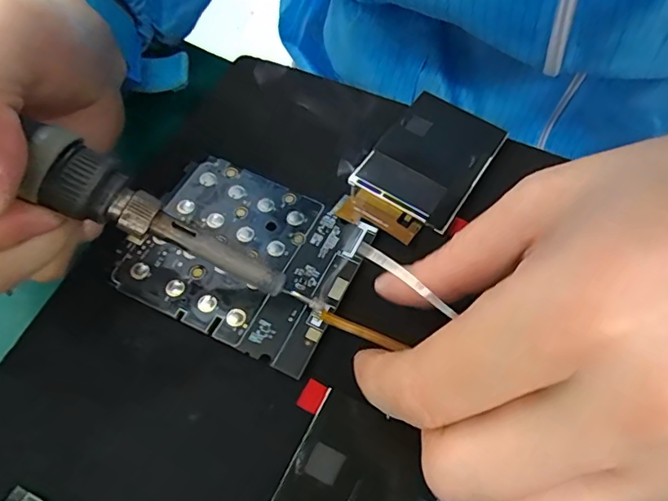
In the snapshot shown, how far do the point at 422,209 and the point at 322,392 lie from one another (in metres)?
0.077

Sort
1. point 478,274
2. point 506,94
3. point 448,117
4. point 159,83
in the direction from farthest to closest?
point 506,94, point 159,83, point 448,117, point 478,274

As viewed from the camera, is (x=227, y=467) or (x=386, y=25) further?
(x=386, y=25)

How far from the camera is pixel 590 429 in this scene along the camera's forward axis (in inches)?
3.65

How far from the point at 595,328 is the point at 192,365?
122 millimetres

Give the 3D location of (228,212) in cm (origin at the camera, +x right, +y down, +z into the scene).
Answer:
(-3.8, -1.4, 18.7)

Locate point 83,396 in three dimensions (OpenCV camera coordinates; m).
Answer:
(-0.077, 0.045, 0.161)

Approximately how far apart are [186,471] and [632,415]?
0.119m

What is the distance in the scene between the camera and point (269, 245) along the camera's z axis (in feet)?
0.593

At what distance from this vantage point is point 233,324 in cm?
16.6

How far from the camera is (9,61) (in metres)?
0.130

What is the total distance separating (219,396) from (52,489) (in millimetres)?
49

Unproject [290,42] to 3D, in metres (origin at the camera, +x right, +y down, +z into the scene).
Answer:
(-0.033, -0.161, 0.392)

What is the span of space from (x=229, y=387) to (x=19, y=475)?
60mm

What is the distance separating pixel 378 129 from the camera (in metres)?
0.214

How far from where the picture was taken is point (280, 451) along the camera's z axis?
0.150 m

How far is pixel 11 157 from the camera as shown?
4.99 inches

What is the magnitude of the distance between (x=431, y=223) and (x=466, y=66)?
150 millimetres

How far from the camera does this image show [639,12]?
0.600 feet

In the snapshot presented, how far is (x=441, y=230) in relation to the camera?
185 mm

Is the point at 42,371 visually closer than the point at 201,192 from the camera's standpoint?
Yes

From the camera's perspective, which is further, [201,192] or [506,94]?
[506,94]

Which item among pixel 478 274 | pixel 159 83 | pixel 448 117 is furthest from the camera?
pixel 159 83
